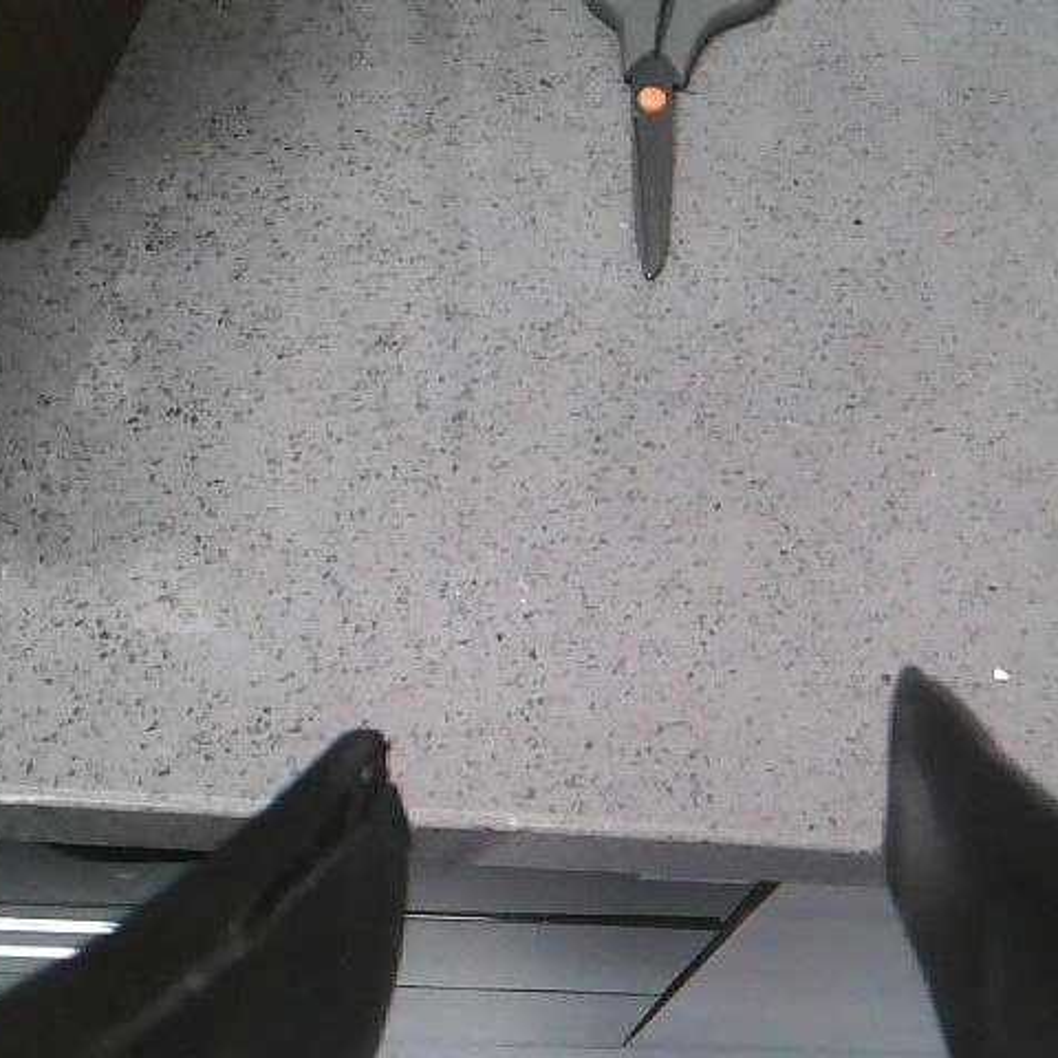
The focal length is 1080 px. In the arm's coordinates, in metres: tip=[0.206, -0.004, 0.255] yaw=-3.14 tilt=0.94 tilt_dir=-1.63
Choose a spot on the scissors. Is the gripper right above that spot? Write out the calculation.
Scissors: pixel (649, 65)
Going straight down, the gripper lands at: (604, 1017)
Error right in the image ≈ 0.016 m
Error up in the image ≈ 0.319 m
Image right, in the arm's axes = (cos(yaw), sin(yaw)) = (cos(-3.14), sin(-3.14)) = (-1.000, -0.002)
Image up, in the arm's axes = (-sin(yaw), cos(yaw)) = (0.002, -1.000)
Move = error right * image right + error up * image up = 0.016 * (-1.000, -0.002) + 0.319 * (0.002, -1.000) = (-0.015, -0.319) m
Goal = tip + move = (0.206, -0.004) + (-0.015, -0.319) = (0.191, -0.323) m
Distance to move = sqrt((-0.015)^2 + (-0.319)^2) = 0.319 m
Lined up (within 0.02 m)? 0.319 >= 0.02, so no
